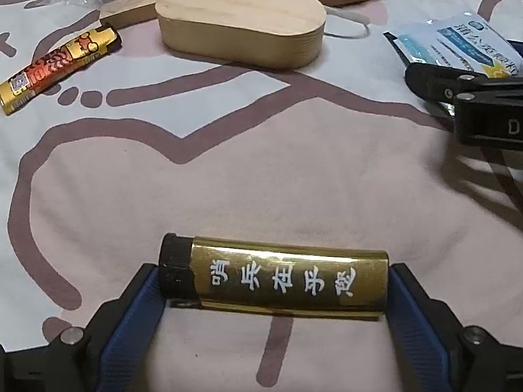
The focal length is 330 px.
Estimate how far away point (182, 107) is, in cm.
14.2
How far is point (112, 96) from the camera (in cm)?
14.4
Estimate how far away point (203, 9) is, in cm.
14.5
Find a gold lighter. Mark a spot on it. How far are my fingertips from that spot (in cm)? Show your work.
Where the fingertips would meet: pixel (271, 270), depth ≈ 13.1 cm
Gold lighter: pixel (209, 273), depth ≈ 10.4 cm
Forward = object depth − fingertip depth = 10.4 − 13.1 = -2.7 cm
Right of the fingertips ≈ -2.0 cm
Down from the fingertips ≈ -0.6 cm
Total distance = √(forward² + right² + down²) = √((-2.7)² + (-2.0)² + (-0.6)²) = 3.4 cm
